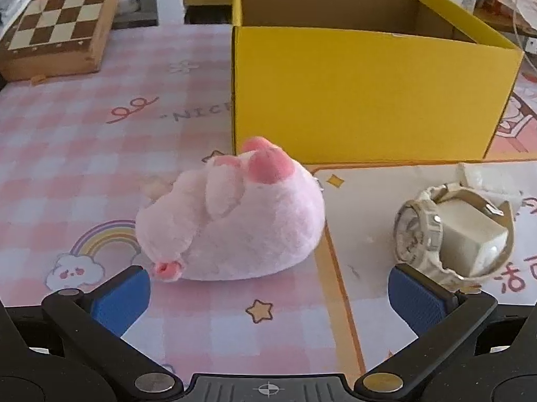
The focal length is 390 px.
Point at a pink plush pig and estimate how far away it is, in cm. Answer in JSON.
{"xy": [233, 227], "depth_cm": 19.4}
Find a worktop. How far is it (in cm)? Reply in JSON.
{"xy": [61, 149], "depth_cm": 32.5}
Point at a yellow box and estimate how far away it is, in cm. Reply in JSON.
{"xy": [366, 92], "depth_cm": 27.8}
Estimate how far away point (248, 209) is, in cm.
19.1
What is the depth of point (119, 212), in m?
0.27
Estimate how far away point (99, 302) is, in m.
0.10
